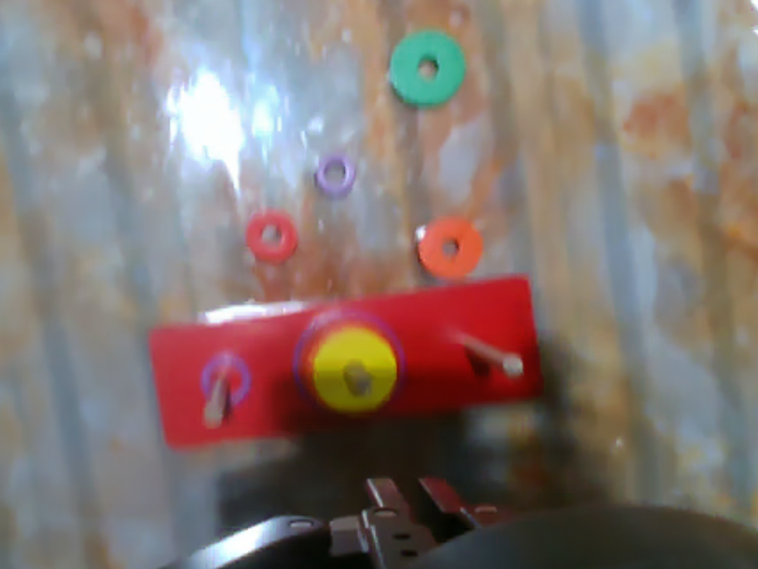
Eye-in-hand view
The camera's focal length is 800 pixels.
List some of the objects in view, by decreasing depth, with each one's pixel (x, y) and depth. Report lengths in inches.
- orange ring: [433, 257]; 14.9 in
- red peg board: [440, 378]; 14.9 in
- red ring: [277, 252]; 14.8 in
- purple ring: [222, 360]; 14.7 in
- green ring: [409, 85]; 14.6 in
- yellow ring: [355, 369]; 13.3 in

